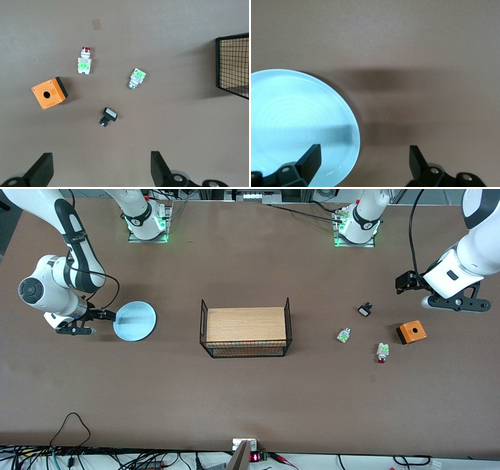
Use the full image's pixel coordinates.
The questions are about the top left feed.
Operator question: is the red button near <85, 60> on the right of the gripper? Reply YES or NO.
NO
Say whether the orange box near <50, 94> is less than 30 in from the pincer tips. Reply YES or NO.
YES
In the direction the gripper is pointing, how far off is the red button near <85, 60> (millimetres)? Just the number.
364
